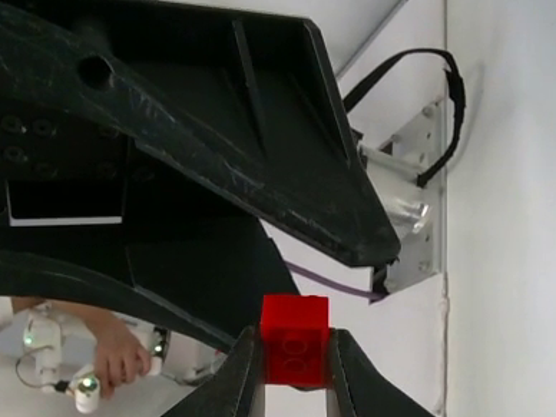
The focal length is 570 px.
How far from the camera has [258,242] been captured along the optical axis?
20.2 centimetres

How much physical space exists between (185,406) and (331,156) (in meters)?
0.079

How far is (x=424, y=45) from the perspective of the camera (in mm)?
668

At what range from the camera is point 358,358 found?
0.365ft

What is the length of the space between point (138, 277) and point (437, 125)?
0.471m

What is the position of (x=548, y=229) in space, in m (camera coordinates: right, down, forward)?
(0.202, 0.016, 0.411)

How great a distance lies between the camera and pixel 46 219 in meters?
0.203

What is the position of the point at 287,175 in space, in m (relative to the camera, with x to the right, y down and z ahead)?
(0.002, -0.008, 0.136)

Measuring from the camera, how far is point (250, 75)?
158mm

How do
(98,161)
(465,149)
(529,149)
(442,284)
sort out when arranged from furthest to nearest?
(465,149) > (442,284) > (529,149) > (98,161)

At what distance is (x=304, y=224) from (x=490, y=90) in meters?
0.459

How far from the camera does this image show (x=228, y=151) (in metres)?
0.137

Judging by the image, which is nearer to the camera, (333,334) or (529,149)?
(333,334)

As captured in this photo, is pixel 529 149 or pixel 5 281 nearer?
pixel 5 281

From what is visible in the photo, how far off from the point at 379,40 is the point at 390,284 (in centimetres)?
38.0

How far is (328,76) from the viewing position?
164 mm

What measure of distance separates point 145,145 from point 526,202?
14.79 inches

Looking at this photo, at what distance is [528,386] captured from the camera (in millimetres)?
381

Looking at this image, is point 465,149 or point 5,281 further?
point 465,149

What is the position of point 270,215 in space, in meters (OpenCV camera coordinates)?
(-0.002, 0.002, 0.135)

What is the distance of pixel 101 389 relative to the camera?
1006 mm

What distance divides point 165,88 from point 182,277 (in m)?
0.061

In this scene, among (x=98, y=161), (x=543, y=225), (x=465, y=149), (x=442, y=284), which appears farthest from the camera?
(x=465, y=149)
